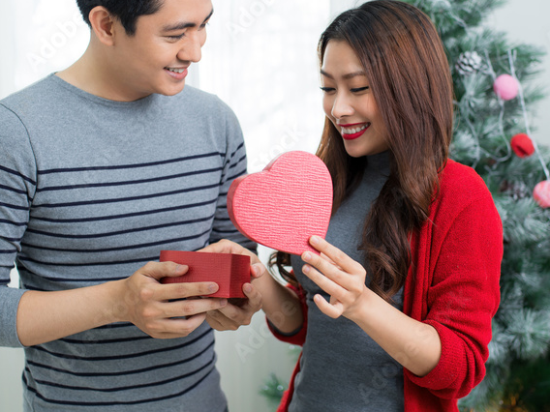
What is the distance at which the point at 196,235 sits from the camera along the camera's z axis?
51.9 inches

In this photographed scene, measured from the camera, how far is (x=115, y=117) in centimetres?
124

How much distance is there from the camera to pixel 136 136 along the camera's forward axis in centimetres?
125

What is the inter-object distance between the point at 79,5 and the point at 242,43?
1.29 m

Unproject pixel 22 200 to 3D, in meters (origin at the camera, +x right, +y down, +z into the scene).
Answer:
(-0.44, -0.01, 1.15)

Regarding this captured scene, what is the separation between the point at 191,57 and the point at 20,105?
1.05 ft

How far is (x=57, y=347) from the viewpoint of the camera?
49.6 inches

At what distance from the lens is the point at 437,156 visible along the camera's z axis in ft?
3.80

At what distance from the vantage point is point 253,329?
99.6 inches

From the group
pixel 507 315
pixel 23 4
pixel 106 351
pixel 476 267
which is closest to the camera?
pixel 476 267

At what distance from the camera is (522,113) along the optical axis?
6.30 feet

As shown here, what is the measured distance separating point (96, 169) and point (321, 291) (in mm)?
505

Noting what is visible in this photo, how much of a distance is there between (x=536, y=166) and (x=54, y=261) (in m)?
1.42

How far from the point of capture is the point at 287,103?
8.34 feet

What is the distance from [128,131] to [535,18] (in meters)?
1.94

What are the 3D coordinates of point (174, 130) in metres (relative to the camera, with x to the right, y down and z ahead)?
(-0.20, -0.16, 1.30)

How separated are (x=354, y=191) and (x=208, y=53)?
1331 millimetres

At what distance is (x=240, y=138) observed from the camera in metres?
1.43

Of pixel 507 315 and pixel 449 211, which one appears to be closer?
pixel 449 211

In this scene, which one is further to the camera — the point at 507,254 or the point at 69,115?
the point at 507,254

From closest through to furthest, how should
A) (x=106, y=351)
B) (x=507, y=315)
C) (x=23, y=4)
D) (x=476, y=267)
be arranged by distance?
1. (x=476, y=267)
2. (x=106, y=351)
3. (x=507, y=315)
4. (x=23, y=4)

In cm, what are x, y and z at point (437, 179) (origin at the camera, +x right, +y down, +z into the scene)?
(30, -5, 113)

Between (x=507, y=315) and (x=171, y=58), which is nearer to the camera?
(x=171, y=58)
